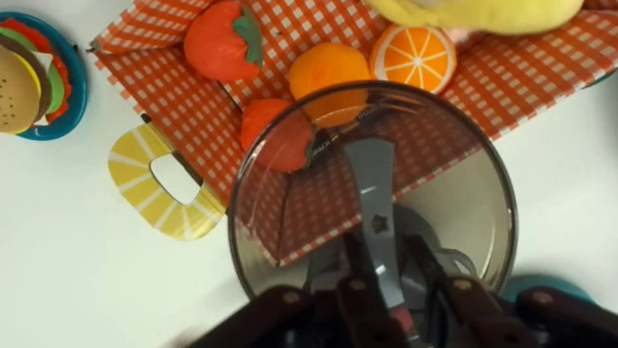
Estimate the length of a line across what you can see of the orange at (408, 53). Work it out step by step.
True size ≈ 5.3 cm
Opposite edges: (375, 45), (456, 66)
Apparent size = √((456 - 375)² + (66 - 45)²) = 84 px
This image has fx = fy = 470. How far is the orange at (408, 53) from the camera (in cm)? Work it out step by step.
Depth = focal length · true size / apparent size = 470 · 5.3 / 84 = 29.7 cm
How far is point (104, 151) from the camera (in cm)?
38.9
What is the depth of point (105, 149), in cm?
38.8
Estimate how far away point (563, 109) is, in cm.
35.0
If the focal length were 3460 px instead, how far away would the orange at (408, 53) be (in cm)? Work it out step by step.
Depth = focal length · true size / apparent size = 3460 · 5.3 / 84 = 218.3 cm
